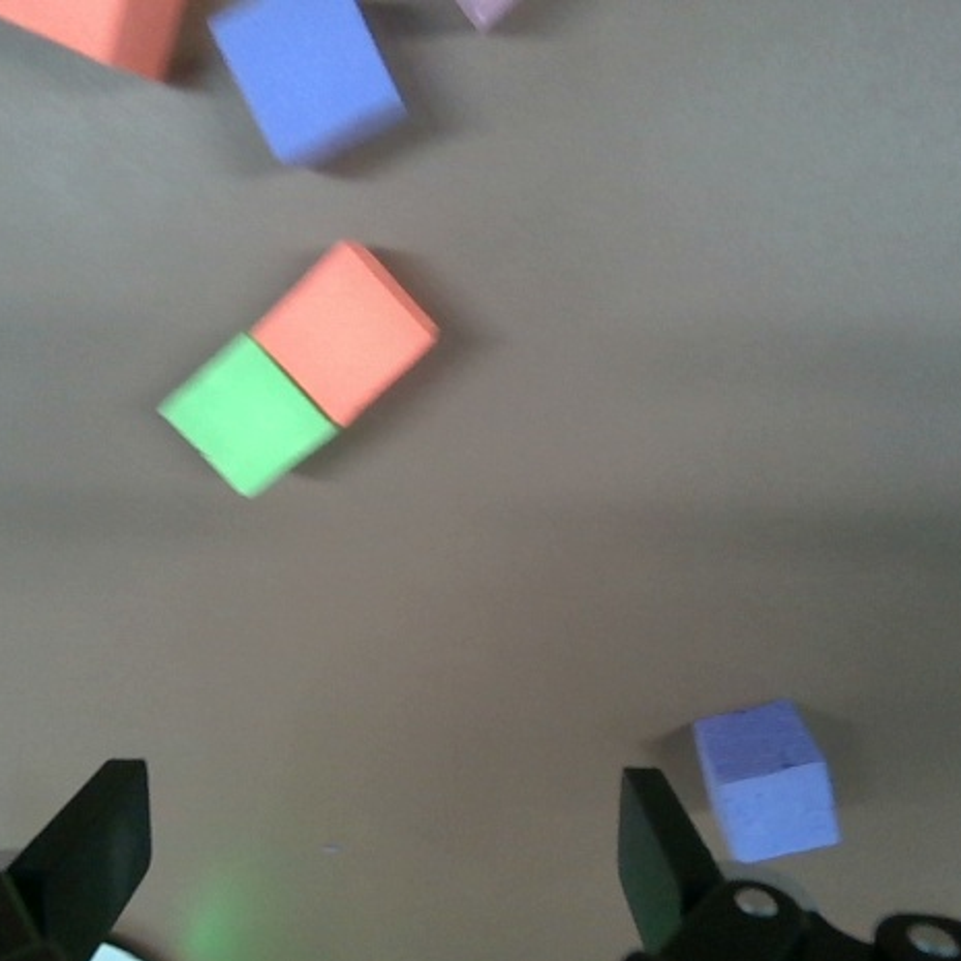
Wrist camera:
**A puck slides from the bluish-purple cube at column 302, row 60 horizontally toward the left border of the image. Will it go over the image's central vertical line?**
No

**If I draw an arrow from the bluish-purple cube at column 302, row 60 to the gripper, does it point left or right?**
Right

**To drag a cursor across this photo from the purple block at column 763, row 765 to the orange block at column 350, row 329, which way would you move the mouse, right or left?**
Left

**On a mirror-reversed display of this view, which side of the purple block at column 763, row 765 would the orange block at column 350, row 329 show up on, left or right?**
Right

